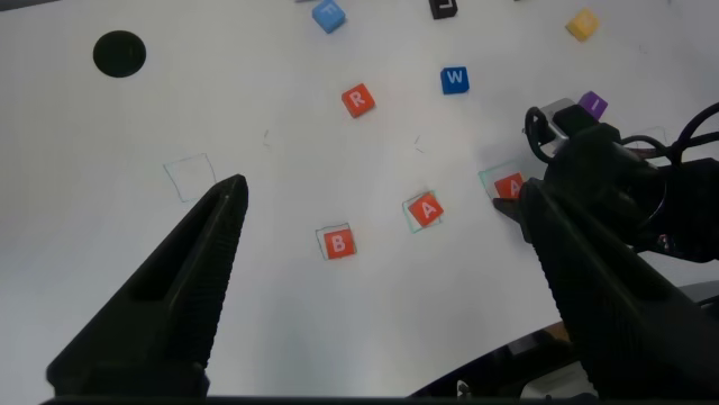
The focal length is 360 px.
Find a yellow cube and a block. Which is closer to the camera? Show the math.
Yellow cube: at (582, 26), depth ≈ 48.8 cm
Block: at (357, 100), depth ≈ 43.8 cm
Depths: 43.8 < 48.8
Closer to the camera: block
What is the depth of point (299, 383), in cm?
40.6
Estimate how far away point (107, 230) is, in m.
0.404
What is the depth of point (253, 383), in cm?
40.1
